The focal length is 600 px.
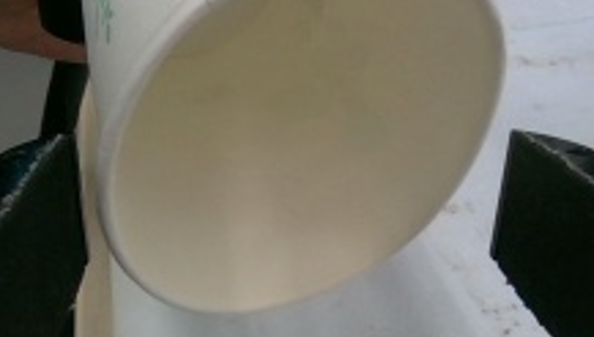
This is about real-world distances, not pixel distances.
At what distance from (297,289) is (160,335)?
11.9cm

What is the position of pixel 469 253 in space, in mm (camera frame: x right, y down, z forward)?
(73, 37, 261)

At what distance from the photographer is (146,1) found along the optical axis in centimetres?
8.2

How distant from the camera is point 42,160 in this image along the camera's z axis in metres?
0.089

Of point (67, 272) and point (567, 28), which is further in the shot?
point (567, 28)

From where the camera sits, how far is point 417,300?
238mm

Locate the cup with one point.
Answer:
(280, 105)

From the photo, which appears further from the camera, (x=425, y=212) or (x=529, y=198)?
(x=425, y=212)

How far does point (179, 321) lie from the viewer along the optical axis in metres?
0.229

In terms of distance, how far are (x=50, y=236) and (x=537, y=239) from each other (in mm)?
78

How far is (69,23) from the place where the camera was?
119mm

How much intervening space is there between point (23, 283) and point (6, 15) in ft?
0.661

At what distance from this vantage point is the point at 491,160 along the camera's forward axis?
12.55 inches

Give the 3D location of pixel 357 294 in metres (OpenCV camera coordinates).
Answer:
(0.024, 0.051, 0.241)

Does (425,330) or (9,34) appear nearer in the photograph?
(425,330)

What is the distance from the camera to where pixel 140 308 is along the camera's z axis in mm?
234

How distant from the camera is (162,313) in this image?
0.763 ft
